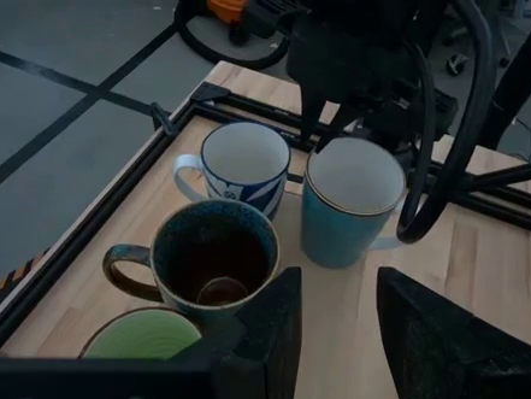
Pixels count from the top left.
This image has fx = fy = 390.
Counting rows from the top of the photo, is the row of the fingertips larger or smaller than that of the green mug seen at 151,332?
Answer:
The row number is smaller for the fingertips.
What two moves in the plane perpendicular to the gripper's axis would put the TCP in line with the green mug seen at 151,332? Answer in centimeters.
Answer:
Shift 12.3 centimeters to the left and 11.3 centimeters down.
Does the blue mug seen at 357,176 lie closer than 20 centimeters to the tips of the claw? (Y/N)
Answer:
N
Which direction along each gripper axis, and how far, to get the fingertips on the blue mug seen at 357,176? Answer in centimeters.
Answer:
In the end effector's own frame, reaching the blue mug seen at 357,176 takes a move of 3.3 centimeters to the right, 3.0 centimeters down and 25.8 centimeters forward.
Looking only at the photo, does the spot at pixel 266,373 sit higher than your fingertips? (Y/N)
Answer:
N.
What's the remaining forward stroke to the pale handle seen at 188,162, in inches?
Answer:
Close to 10.6 inches.
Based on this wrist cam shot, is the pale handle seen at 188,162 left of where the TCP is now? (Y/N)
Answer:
Y
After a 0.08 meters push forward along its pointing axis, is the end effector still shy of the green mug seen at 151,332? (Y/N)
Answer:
Y
